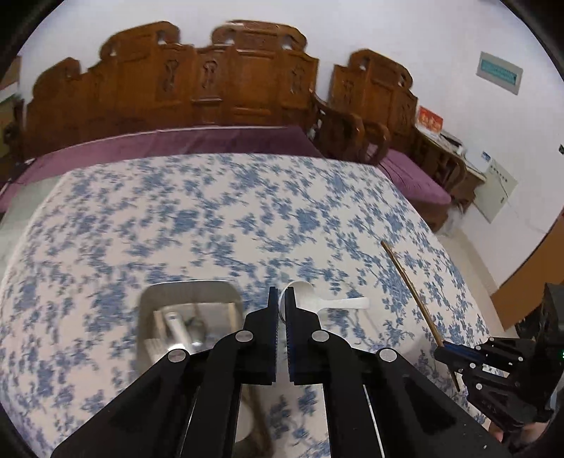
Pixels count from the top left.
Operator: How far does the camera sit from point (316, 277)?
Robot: 13 in
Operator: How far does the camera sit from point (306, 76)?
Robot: 38 in
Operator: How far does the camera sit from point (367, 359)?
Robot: 3 in
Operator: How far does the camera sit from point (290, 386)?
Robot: 8 in
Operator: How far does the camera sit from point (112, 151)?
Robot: 29 in
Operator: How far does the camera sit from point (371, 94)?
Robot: 42 in
